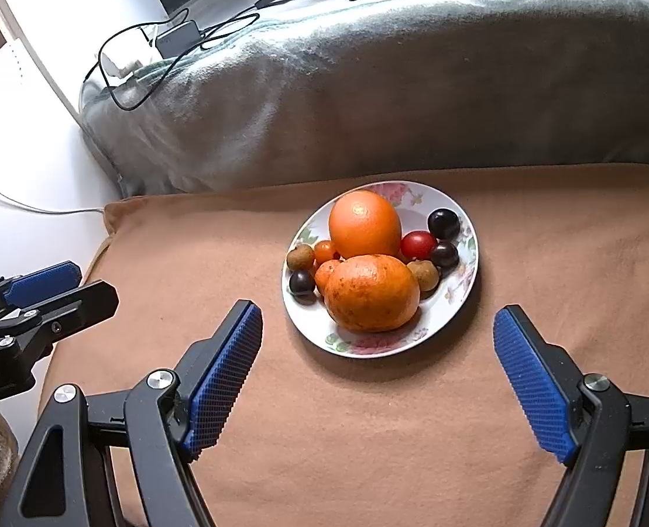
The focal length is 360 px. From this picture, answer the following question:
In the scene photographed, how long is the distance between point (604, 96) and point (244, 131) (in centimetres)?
36.2

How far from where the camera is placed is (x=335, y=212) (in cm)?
31.9

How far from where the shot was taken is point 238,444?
298 mm

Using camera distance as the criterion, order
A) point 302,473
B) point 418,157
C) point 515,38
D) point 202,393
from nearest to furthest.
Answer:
point 202,393, point 515,38, point 302,473, point 418,157

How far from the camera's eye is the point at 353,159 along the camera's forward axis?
36.2 cm

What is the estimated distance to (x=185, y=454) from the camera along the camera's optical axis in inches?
2.59

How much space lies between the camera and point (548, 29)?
189 millimetres

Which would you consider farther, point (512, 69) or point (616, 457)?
point (512, 69)

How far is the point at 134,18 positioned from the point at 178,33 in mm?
271

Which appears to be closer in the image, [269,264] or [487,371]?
[487,371]

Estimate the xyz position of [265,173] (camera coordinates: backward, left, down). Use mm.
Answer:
(-403, 69, -102)

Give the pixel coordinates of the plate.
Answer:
(455, 305)

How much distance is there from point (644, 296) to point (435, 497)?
0.233m

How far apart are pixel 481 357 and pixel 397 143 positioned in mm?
215

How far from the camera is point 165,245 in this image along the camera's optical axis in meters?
0.494

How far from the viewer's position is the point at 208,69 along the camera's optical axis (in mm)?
326

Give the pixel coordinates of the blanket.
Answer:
(373,457)

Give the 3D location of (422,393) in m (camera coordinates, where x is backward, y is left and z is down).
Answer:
(-0.263, -0.073, 0.104)

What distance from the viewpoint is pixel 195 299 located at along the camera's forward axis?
0.415 meters
